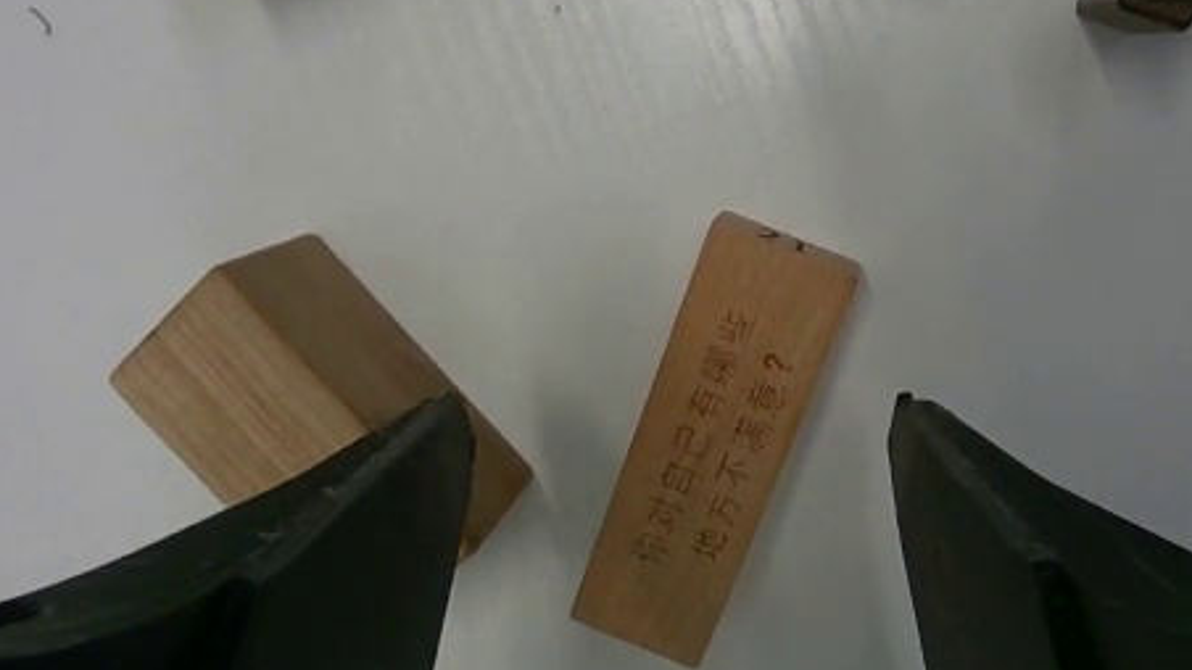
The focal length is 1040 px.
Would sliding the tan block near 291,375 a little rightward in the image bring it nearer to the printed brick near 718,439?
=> Yes
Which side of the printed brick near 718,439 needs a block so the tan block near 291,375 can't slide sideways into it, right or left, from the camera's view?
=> Left
